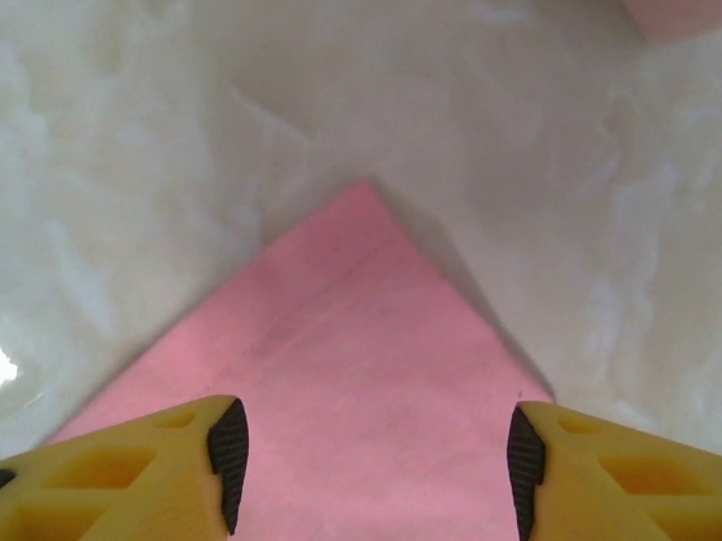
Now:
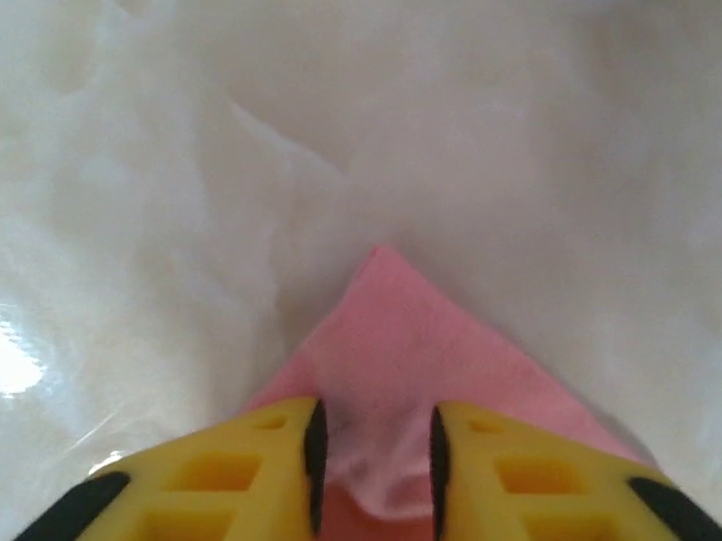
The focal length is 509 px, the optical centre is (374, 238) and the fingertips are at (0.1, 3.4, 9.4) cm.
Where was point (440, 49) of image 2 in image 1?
[384, 50]
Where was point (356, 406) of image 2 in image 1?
[300, 311]
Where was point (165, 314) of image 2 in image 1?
[177, 241]
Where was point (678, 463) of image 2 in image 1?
[568, 374]
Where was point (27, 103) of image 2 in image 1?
[78, 84]
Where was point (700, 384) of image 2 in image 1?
[586, 310]
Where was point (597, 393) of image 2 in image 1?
[502, 317]
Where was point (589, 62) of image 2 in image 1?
[495, 62]
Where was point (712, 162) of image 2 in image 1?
[590, 139]
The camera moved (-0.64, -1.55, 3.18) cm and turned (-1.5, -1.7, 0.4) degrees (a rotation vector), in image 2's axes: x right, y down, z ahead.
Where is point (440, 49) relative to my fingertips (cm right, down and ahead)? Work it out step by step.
In image 1: (384, 50)
Lens distortion: small
With the camera's turn undone = (384, 50) rotated by (1.5, 1.7, -0.4) degrees = (398, 34)
Disparity in x = 398 - 440 = -42 px
Pixels from centre = 398 - 374 = 24 px
Depth = (focal length * move right - pixels from centre * move ahead) / disparity = (509 * (-0.64) - 24 * 3.18) / (-42) = (-325.76 - 76.32) / (-42) = -402.08 / (-42) = 9.6 cm
Right of the camera = (x - centre x) * depth / focal length = (440 - 374) * 9.6 / 509 = 1.2 cm
Down from the camera = (y - centre y) * depth / focal length = (49 - 238) * 9.6 / 509 = -3.6 cm
Offset = (right, down, depth) - fingertips = (1.2, -3.6, 9.6) - (0.1, 3.4, 9.4) = (1.1, -7.0, 0.2) cm
Between the fingers? no
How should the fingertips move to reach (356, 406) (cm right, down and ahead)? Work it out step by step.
In image 1: (300, 311)
Lens distortion: small
With the camera's turn undone = (300, 311) rotated by (1.5, 1.7, -0.4) degrees = (316, 298)
Disparity in y = 298 - 406 = -108 px
Pixels from centre = 298 - 238 = 60 px
Depth = (focal length * move down - pixels from centre * move ahead) / disparity = (509 * (-1.55) - 60 * 3.18) / (-108) = (-788.95 - 190.8) / (-108) = -979.75 / (-108) = 9.1 cm
Right of the camera = (x - centre x) * depth / focal length = (356 - 374) * 9.1 / 509 = -0.3 cm
Down from the camera = (y - centre y) * depth / focal length = (406 - 238) * 9.1 / 509 = 3.0 cm
Offset = (right, down, depth) - fingertips = (-0.3, 3.0, 9.1) - (0.1, 3.4, 9.4) = (-0.4, -0.4, -0.3) cm
Between the fingers? yes
